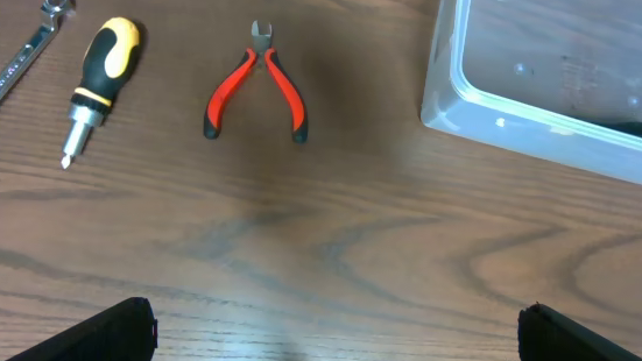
Query: If someone crossed the wrench at pixel [16, 64] over to the gripper's opposite side, would it move right or left as seen by the camera?
Result: Right
Query: Which direction, right or left, would you tug the yellow-handled screwdriver at pixel [97, 77] to get it nearer the middle of the image?
Result: Right
